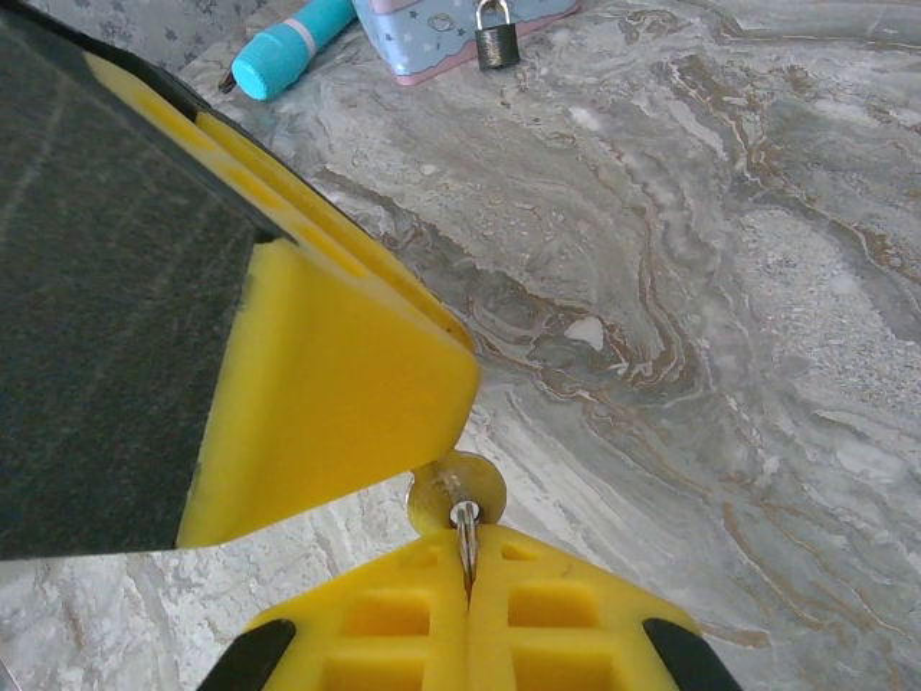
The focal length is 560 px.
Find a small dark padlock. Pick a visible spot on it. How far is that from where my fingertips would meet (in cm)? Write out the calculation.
Where the fingertips would meet: pixel (468, 559), depth ≈ 9.3 cm
Small dark padlock: pixel (497, 43), depth ≈ 43.1 cm
Forward = object depth - fingertip depth = 43.1 - 9.3 = 33.8 cm
Right of the fingertips ≈ 2.6 cm
Down from the fingertips ≈ -26.9 cm
Distance = sqrt(forward^2 + right^2 + down^2) = sqrt(33.8^2 + 2.6^2 + (-26.9)^2) = 43.3 cm
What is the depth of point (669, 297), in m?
0.29
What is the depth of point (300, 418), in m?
0.06
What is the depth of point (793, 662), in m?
0.20
